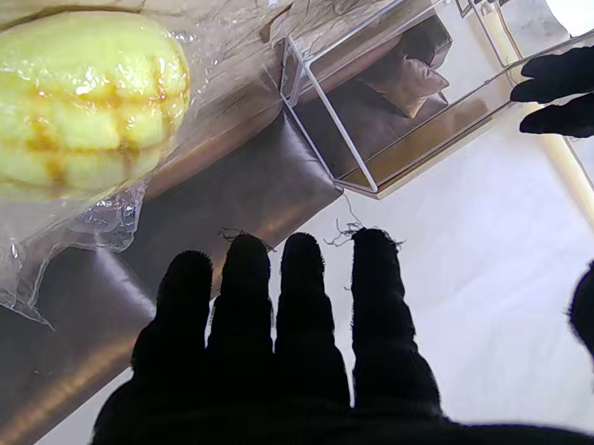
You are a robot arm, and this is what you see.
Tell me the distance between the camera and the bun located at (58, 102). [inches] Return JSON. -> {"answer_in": 4.9}
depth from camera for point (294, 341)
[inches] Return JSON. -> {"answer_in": 4.0}
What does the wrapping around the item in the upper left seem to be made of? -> It seems to be made of thin, clear plastic.
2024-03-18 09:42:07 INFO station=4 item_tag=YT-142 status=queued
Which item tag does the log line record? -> YT-142
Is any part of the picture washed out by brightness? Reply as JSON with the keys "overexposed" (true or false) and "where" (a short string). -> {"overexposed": true, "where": "top right corner"}
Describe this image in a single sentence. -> Black fuzzy gripper fingers reach in over a white surface, with a plastic-wrapped yellow-green item marked with brown lines at the upper left and a clear-sided box with pale edges near the top.
